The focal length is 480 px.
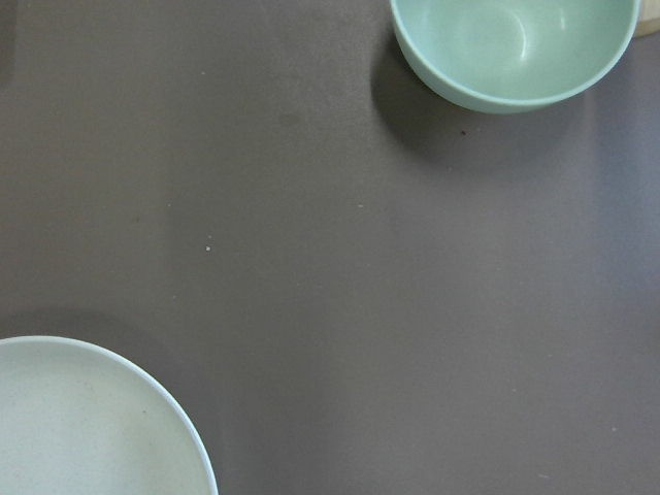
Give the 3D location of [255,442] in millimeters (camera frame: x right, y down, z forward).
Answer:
(-45, 116, 280)

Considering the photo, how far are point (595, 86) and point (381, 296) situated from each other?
0.634ft

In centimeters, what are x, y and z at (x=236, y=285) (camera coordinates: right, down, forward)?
(-5.7, 2.4, 28.8)

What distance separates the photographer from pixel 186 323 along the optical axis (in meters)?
0.29

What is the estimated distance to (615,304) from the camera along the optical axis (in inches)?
11.46

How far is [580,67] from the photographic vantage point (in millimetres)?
265

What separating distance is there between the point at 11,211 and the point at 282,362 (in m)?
0.19

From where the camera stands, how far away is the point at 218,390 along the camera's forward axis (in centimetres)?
28.3

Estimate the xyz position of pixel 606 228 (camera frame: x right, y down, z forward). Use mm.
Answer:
(171, -11, 295)

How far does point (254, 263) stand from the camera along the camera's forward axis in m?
0.29

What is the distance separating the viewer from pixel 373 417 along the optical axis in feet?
0.93

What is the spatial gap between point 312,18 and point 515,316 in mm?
226

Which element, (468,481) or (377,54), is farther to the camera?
(377,54)

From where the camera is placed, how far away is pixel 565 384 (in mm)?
286

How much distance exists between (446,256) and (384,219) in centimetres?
4.4

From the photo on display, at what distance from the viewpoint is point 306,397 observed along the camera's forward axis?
28.3 centimetres

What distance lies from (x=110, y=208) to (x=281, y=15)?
0.532 feet

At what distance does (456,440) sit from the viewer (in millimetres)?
282

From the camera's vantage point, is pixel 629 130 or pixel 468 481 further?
pixel 629 130

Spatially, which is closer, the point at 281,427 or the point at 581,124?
the point at 281,427

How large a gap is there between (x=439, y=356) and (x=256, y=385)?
4.37 inches
